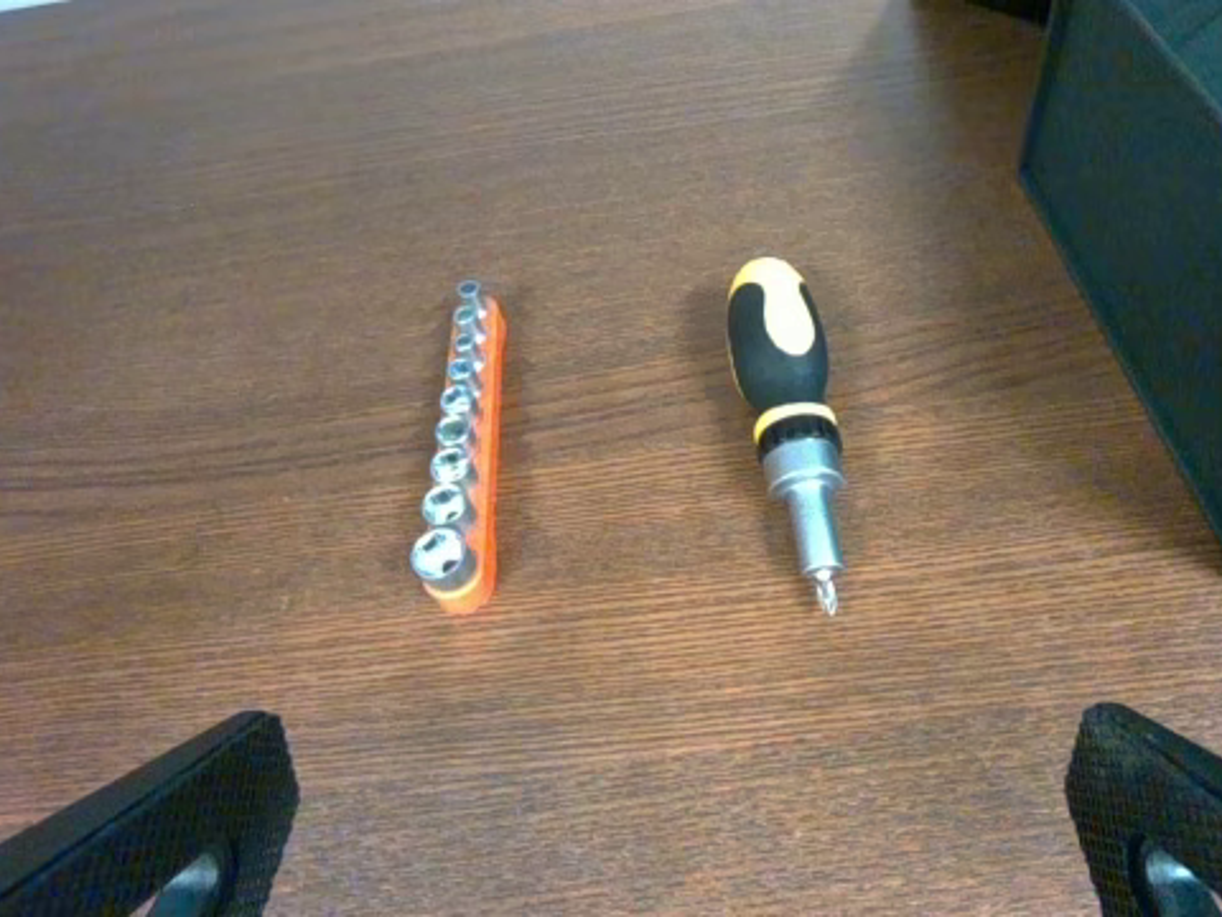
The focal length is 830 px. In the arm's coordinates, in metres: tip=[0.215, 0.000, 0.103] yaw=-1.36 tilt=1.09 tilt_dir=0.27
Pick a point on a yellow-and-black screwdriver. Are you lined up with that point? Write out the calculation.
Yellow-and-black screwdriver: at (777, 342)
Where the gripper would land if lowered vertically: (741, 903)
Gap right in the picture ≈ 0.018 m
Gap up in the picture ≈ 0.145 m
Picture right, in the arm's axes = (cos(yaw), sin(yaw)) = (cos(-1.36), sin(-1.36)) = (0.209, -0.978)
Picture up, in the arm's axes = (-sin(yaw), cos(yaw)) = (0.978, 0.209)
Move = gap right × picture right + gap up × picture up = 0.018 × (0.209, -0.978) + 0.145 × (0.978, 0.209) = (0.146, 0.013) m
Target = tip + move = (0.215, 0.000) + (0.146, 0.013) = (0.361, 0.013) m
Distance to move = √(0.146² + 0.013²) = 0.147 m
Lined up (within 0.02 m)? 0.147 ≥ 0.02, so no
